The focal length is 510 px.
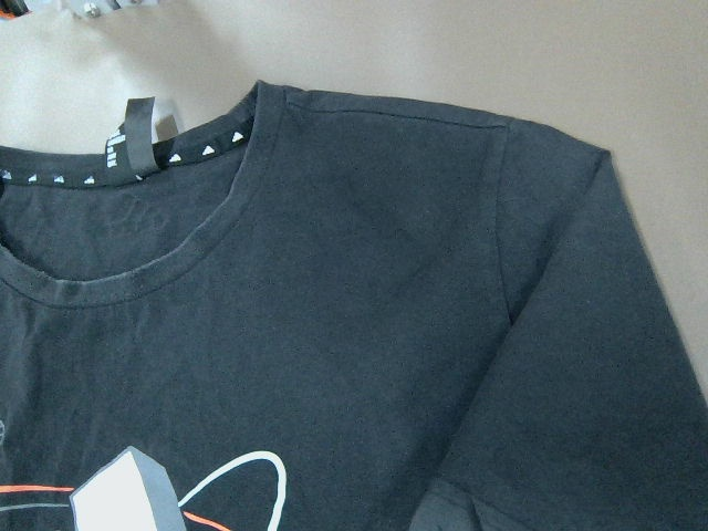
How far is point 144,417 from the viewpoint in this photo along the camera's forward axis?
9.99 inches

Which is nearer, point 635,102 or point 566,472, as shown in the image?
point 566,472

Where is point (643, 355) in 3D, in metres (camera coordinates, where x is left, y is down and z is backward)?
(-0.119, 0.038, -0.212)

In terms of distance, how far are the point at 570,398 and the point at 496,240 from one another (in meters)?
0.078

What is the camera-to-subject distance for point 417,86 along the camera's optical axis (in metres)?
0.291

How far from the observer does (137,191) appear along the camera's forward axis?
0.986ft

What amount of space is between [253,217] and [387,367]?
0.110 m

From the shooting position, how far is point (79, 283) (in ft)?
0.925

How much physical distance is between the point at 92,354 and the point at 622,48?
326 millimetres

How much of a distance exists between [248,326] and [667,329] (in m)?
0.190

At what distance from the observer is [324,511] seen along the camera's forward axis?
22.2cm

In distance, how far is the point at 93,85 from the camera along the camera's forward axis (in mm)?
348

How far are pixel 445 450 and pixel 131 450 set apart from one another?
0.152m

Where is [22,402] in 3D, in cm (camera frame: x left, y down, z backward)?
(17.7, 7.4, -27.1)

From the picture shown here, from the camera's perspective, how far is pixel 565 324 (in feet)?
0.724

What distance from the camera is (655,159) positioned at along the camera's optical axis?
0.811ft

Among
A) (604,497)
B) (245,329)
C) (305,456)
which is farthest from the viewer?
(245,329)

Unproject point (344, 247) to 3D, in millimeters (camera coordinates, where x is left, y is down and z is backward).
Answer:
(6, -9, -262)

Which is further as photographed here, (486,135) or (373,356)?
(486,135)

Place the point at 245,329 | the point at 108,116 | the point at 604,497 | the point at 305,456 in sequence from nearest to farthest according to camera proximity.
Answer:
the point at 604,497 < the point at 305,456 < the point at 245,329 < the point at 108,116

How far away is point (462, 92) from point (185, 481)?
0.804ft

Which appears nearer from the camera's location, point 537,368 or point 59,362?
point 537,368

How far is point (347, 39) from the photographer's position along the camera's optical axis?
314 millimetres
